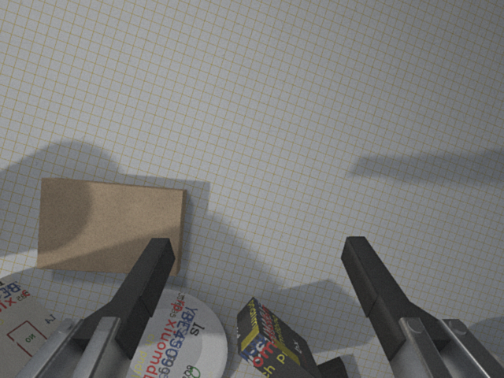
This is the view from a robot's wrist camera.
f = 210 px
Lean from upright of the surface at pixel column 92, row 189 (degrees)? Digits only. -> 90
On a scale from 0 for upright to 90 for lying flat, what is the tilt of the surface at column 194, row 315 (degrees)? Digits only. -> 67
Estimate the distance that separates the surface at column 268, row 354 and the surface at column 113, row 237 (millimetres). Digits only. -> 181
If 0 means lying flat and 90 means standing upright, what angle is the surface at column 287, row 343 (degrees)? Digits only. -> 90
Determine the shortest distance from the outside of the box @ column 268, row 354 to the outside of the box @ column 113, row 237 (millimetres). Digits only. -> 82
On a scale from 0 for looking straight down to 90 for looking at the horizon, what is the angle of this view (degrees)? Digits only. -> 6
